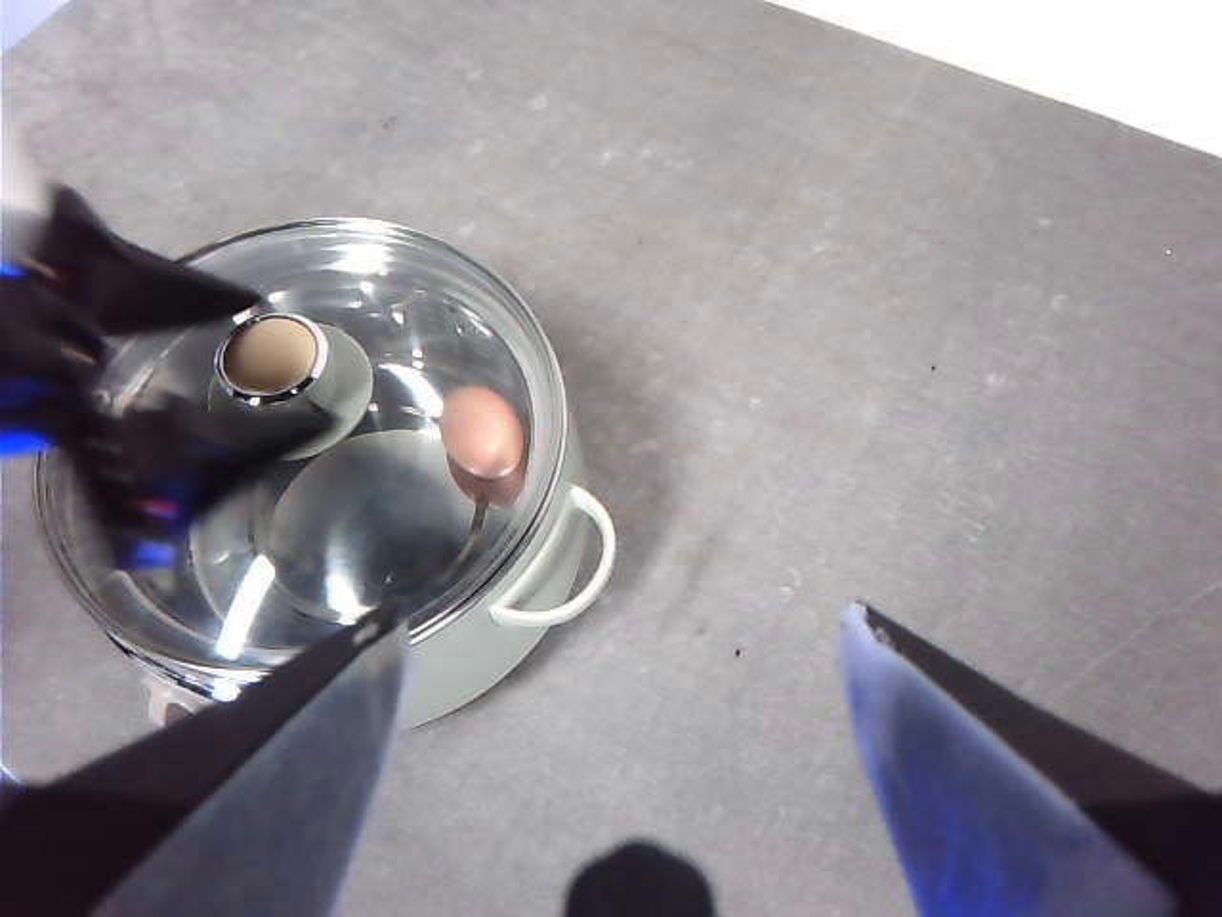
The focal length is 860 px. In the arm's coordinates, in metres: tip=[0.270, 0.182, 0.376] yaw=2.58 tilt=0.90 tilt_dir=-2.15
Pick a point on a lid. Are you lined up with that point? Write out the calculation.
Lid: at (409, 505)
Spot straight below the gripper: (602, 862)
Error right in the image ≈ -0.119 m
Error up in the image ≈ 0.189 m
Image right, in the arm's axes = (cos(yaw), sin(yaw)) = (cos(2.58), sin(2.58)) = (-0.846, 0.533)
Image up, in the arm's axes = (-sin(yaw), cos(yaw)) = (-0.533, -0.846)
Move = error right · image right + error up · image up = -0.119 · (-0.846, 0.533) + 0.189 · (-0.533, -0.846) = (0.000, -0.223) m
Goal = tip + move = (0.270, 0.182) + (0.000, -0.223) = (0.270, -0.041) m
Length of the move = √(0.000² + (-0.223)²) = 0.223 m
Lined up (within 0.02 m)? 0.223 ≥ 0.02, so no
